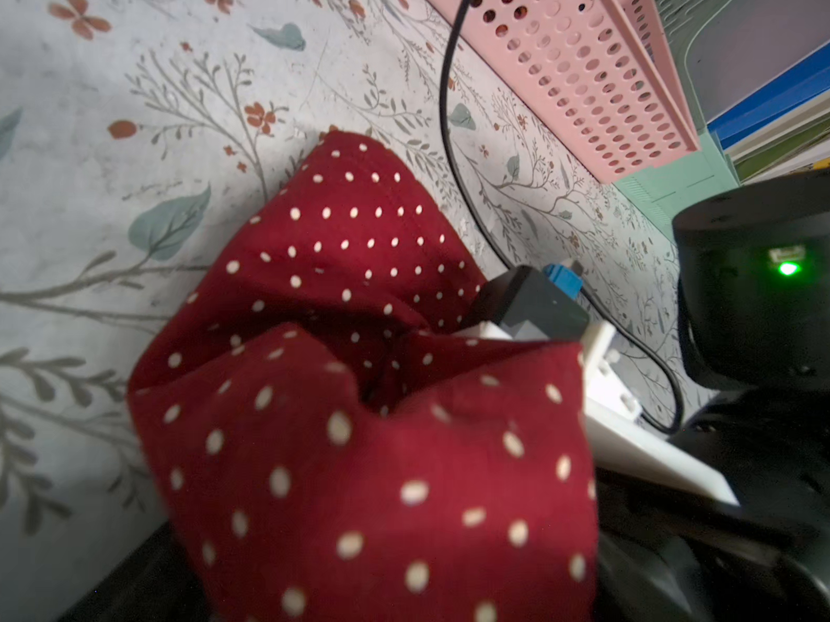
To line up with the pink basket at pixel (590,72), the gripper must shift right.
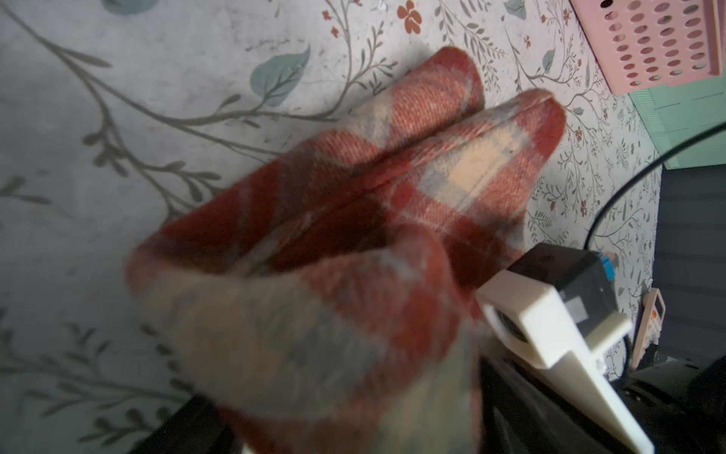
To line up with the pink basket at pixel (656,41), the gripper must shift right.
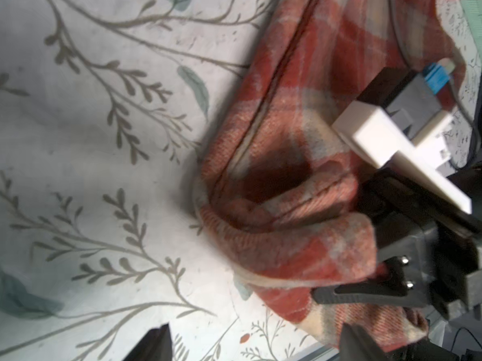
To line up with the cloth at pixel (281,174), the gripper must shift right.
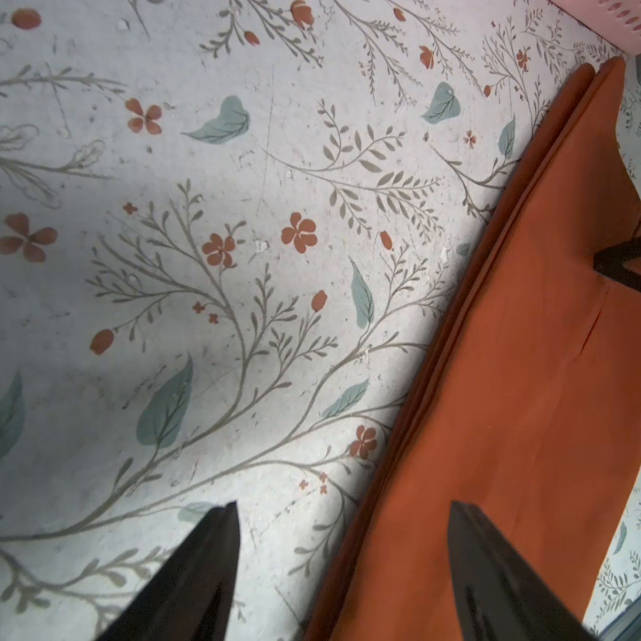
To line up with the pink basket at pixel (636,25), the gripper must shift right.
